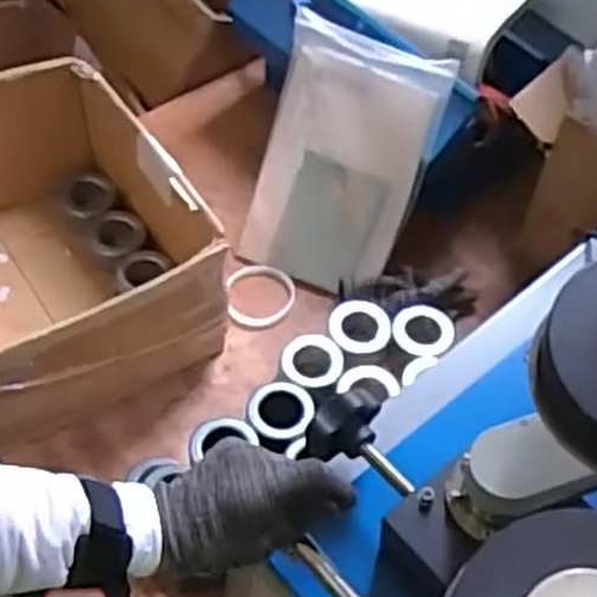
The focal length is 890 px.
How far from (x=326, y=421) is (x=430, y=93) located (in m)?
0.461

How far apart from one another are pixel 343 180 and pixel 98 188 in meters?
0.290

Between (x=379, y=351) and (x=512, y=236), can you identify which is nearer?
(x=379, y=351)

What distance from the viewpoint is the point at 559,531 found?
0.430 m

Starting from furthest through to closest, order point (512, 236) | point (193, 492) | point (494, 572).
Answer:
point (512, 236), point (193, 492), point (494, 572)

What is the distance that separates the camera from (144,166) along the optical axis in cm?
92.6

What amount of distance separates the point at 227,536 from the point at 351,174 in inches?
23.18

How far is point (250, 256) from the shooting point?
1063 millimetres

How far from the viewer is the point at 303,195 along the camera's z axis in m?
1.034

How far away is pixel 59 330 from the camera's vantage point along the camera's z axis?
0.783 meters

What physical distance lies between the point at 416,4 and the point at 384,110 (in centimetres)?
14.3

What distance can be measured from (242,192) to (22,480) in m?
0.688

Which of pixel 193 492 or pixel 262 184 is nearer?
pixel 193 492

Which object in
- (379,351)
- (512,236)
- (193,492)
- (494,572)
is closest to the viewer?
(494,572)

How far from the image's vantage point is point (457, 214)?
112.6 centimetres

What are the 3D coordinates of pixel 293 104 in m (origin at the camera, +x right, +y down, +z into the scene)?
(-0.006, -0.213, 1.029)

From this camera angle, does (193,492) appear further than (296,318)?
No

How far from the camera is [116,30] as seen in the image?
1.273 meters

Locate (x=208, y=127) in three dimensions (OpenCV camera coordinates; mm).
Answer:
(-122, -226, 1233)

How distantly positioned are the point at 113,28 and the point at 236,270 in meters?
0.445

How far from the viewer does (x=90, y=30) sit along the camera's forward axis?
4.287ft

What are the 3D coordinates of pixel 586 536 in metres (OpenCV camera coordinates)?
(0.142, 0.117, 0.427)

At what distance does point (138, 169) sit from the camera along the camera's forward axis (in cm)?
93.8
